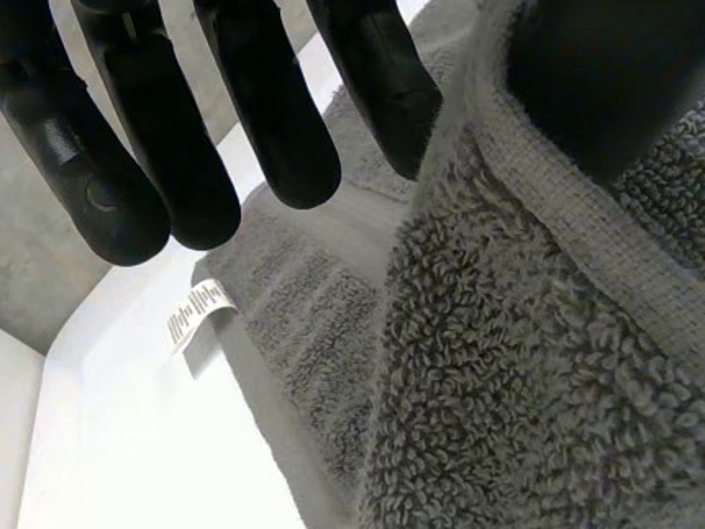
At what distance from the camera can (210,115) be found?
0.634m

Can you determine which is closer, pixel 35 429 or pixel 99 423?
pixel 99 423

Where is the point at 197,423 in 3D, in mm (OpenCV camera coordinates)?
(-80, 82, 328)

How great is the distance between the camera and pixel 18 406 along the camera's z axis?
1.735 feet

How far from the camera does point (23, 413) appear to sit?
0.527 meters

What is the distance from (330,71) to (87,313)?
32.2 cm

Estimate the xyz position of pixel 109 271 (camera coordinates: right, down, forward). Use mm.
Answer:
(-249, 7, 643)

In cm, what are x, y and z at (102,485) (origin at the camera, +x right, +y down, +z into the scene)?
(-14.5, 12.9, 36.6)

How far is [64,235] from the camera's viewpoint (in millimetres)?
617

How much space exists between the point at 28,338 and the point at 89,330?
0.118m

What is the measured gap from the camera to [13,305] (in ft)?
2.038

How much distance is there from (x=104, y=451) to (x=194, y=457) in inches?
4.32

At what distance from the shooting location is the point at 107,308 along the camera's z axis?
1.858ft

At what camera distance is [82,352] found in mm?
537

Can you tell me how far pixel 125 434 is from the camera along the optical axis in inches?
15.00

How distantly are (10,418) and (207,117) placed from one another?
330 millimetres

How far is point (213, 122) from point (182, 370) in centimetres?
33.6

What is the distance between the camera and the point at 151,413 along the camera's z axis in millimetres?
372

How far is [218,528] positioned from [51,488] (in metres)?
0.207
